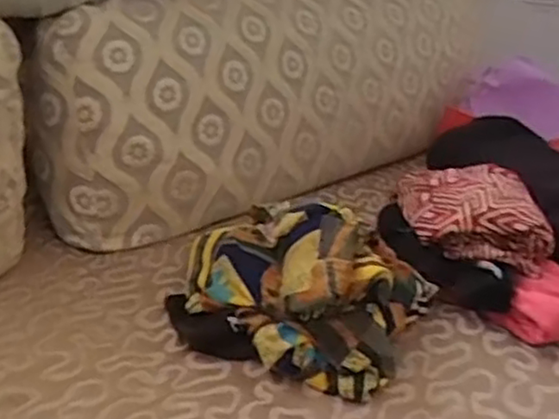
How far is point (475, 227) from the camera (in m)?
0.855
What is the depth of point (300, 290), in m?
0.734
